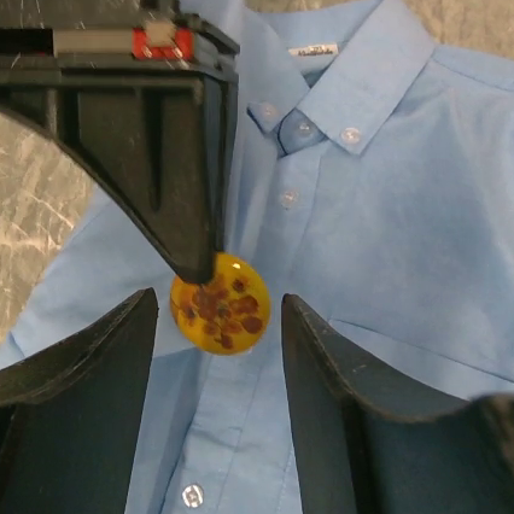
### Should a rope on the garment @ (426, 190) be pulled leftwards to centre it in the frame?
yes

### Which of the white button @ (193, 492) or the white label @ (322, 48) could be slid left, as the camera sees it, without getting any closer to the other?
the white button

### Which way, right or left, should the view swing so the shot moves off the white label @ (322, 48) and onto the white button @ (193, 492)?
left

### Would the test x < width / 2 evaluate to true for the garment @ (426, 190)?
no

